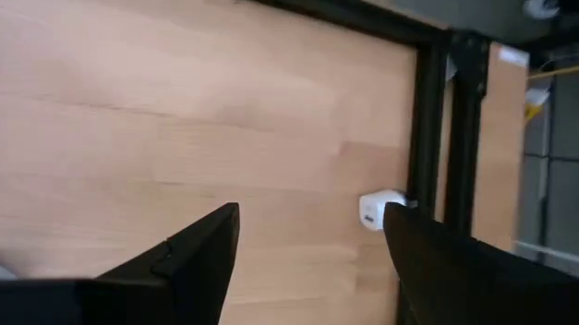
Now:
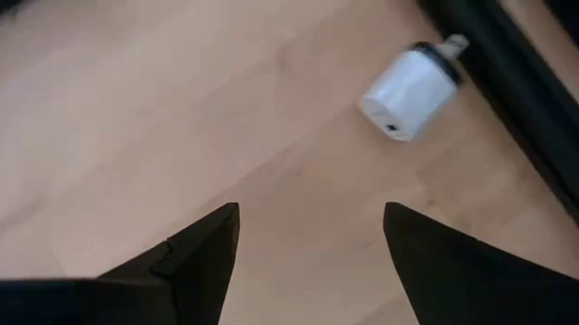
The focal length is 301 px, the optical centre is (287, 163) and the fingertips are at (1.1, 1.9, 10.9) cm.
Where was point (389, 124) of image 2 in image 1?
[369, 216]
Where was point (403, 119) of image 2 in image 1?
[379, 219]
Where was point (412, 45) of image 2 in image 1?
[396, 189]
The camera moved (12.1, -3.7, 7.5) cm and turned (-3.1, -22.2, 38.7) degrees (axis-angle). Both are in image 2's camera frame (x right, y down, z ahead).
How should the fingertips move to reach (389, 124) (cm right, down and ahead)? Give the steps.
In image 1: (369, 216)
Lens distortion: small
Without the rotation = (369, 216) rotated by (3.1, 22.2, -38.7) degrees = (522, 90)
Disparity in x = 522 - 389 = 133 px
Pixels from centre = 522 - 287 = 235 px
Depth = (focal length * move right - pixels from centre * move ahead) / disparity = (301 * 12.1 - 235 * 7.5) / 133 = (3642.1 - 1762.5) / 133 = 1879.6 / 133 = 14.1 cm
Right of the camera = (x - centre x) * depth / focal length = (389 - 287) * 14.1 / 301 = 4.8 cm
Down from the camera = (y - centre y) * depth / focal length = (124 - 163) * 14.1 / 301 = -1.8 cm
Offset = (right, down, depth) - fingertips = (4.8, -1.8, 14.1) - (1.1, 1.9, 10.9) = (3.7, -3.7, 3.2) cm
Between the fingers? no
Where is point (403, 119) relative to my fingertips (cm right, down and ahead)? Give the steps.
In image 1: (379, 219)
Lens distortion: small
Without the rotation = (379, 219) rotated by (3.1, 22.2, -38.7) degrees = (537, 84)
Disparity in x = 537 - 403 = 134 px
Pixels from centre = 537 - 287 = 250 px
Depth = (focal length * move right - pixels from centre * move ahead) / disparity = (301 * 12.1 - 250 * 7.5) / 134 = (3642.1 - 1875) / 134 = 1767.1 / 134 = 13.2 cm
Right of the camera = (x - centre x) * depth / focal length = (403 - 287) * 13.2 / 301 = 5.1 cm
Down from the camera = (y - centre y) * depth / focal length = (119 - 163) * 13.2 / 301 = -1.9 cm
Offset = (right, down, depth) - fingertips = (5.1, -1.9, 13.2) - (1.1, 1.9, 10.9) = (4.0, -3.8, 2.3) cm
Between the fingers? no
